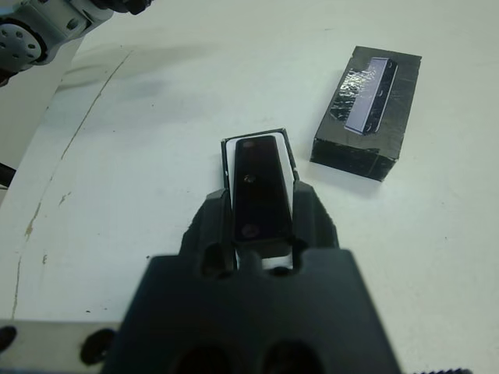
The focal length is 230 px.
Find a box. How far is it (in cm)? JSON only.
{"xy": [359, 136], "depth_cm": 15.4}
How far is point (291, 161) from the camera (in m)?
0.152
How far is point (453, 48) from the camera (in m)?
0.222
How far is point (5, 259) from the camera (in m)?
0.167
